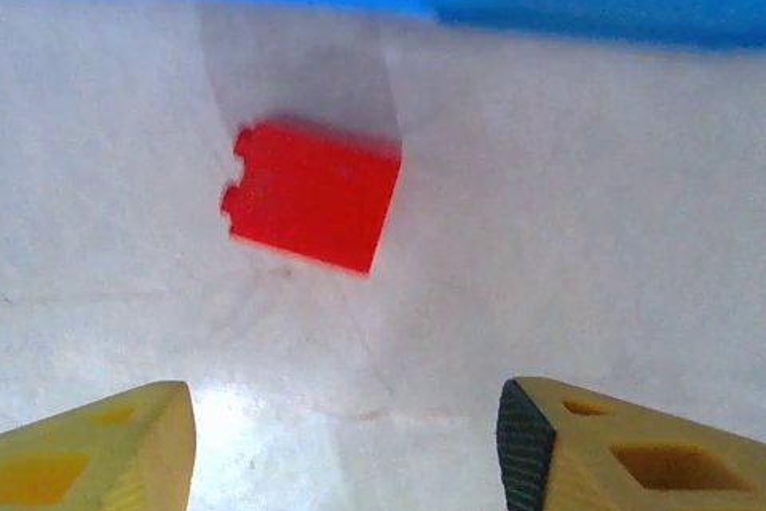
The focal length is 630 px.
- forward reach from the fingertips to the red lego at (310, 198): 75 mm
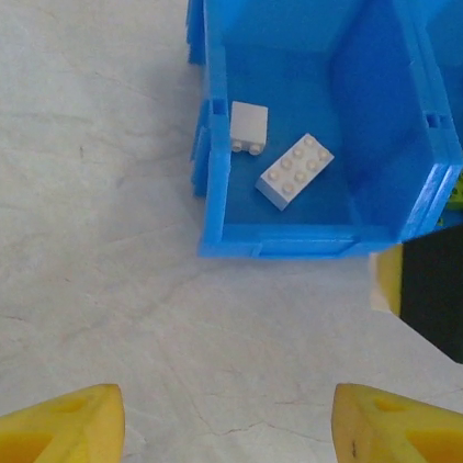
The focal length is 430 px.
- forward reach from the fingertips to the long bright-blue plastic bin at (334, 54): 387 mm
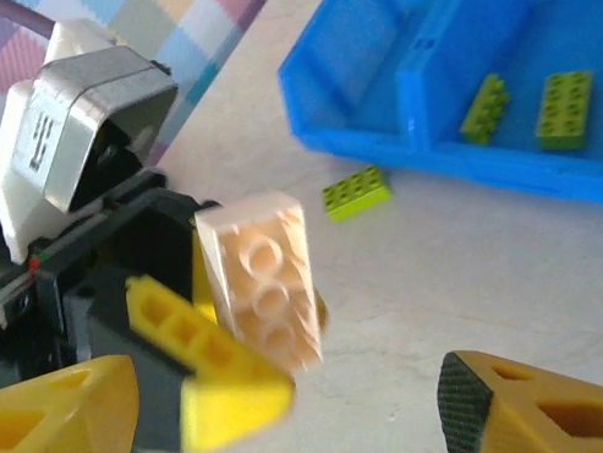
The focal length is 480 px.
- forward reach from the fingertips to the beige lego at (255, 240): 65 mm
